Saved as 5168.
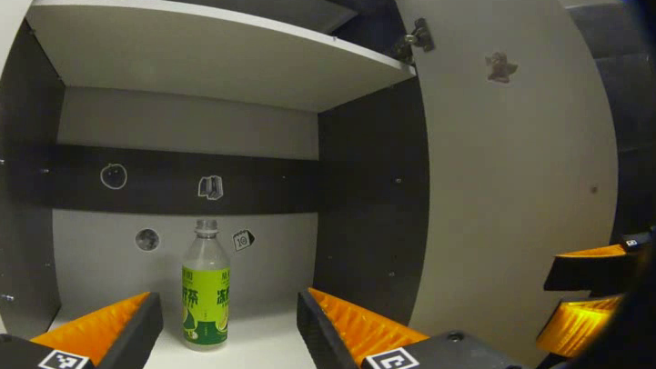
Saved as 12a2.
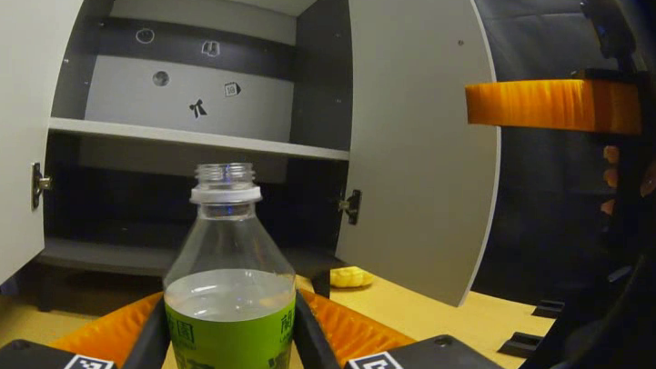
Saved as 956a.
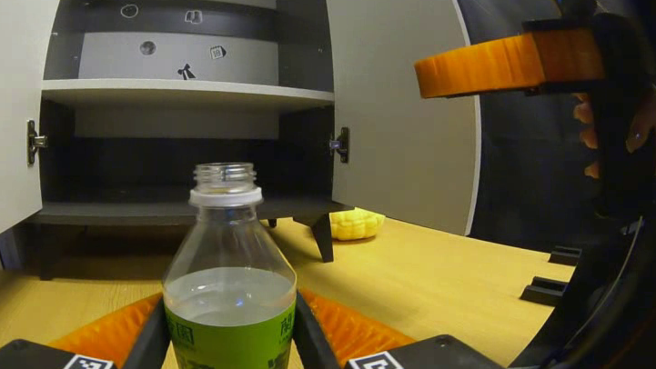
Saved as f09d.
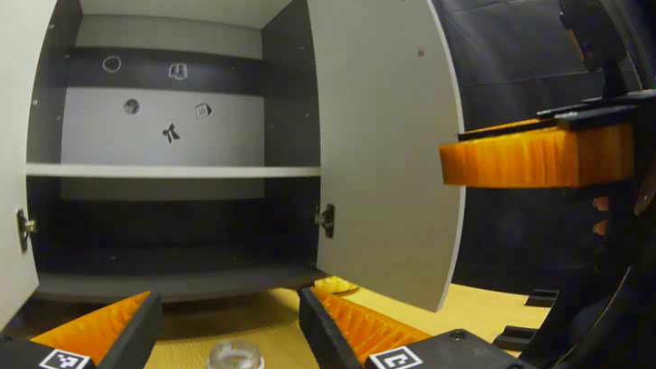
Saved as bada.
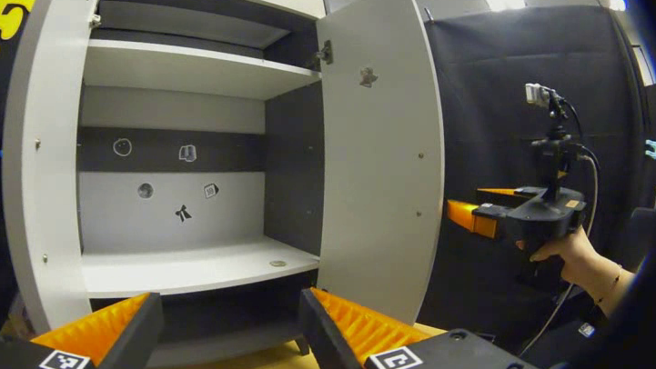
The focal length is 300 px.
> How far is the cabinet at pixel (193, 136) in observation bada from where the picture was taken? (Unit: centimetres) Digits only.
65.6
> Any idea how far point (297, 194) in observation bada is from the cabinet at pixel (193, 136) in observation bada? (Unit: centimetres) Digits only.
30.7
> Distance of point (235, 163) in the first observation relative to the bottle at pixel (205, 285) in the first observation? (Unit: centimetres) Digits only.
25.0
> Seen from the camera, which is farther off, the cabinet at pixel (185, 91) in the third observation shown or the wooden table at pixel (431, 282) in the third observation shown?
wooden table
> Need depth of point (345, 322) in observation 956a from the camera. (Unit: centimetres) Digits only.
11.6
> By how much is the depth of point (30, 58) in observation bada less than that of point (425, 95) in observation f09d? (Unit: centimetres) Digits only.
23.9
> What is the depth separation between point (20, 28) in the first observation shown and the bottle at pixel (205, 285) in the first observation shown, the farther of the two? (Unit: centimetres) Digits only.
20.2
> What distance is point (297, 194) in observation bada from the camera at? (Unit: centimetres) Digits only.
69.3
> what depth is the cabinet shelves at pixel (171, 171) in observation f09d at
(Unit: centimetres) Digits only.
33.7
